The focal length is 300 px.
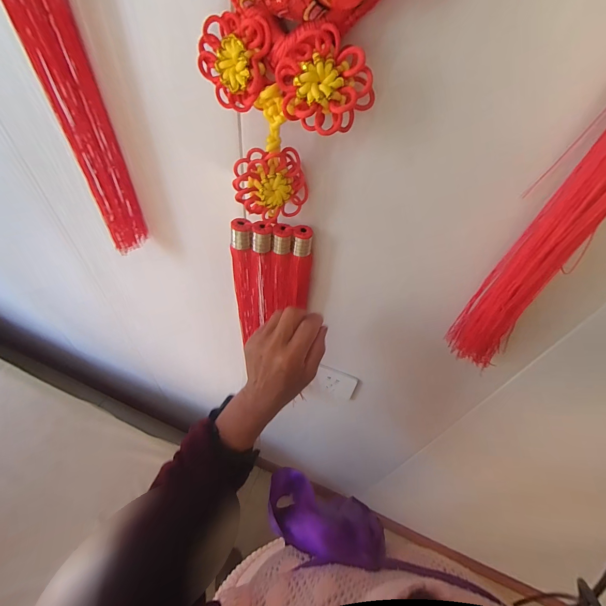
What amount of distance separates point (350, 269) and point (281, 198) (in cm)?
12.9

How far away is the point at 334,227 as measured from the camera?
1.124ft

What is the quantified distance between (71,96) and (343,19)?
298mm

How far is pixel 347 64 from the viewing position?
0.220m

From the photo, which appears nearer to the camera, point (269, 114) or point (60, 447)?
point (269, 114)

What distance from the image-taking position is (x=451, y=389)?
1.597ft

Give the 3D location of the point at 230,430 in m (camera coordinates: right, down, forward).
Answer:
(-0.081, 0.142, 0.331)

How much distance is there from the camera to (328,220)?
1.113ft

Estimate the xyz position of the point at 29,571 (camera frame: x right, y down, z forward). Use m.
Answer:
(-0.648, 0.634, 0.706)

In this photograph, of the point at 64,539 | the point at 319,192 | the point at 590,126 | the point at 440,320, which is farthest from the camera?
the point at 64,539

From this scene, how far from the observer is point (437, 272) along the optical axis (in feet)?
1.118

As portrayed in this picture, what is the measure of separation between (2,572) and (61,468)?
0.210m

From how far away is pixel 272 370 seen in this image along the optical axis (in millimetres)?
315

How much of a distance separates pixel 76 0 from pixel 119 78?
0.068m

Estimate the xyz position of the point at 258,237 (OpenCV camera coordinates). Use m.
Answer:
(-0.051, -0.075, 0.341)

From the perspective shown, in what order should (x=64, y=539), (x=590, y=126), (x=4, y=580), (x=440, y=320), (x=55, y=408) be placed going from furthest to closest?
(x=55, y=408) > (x=64, y=539) > (x=4, y=580) > (x=440, y=320) > (x=590, y=126)

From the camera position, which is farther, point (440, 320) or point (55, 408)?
point (55, 408)

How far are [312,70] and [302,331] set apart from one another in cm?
22.5

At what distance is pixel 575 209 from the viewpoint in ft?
0.760

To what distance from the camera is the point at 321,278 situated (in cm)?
39.8

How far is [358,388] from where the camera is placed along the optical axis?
1.867 feet

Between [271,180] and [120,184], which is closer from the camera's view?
[271,180]

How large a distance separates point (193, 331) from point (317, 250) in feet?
2.140
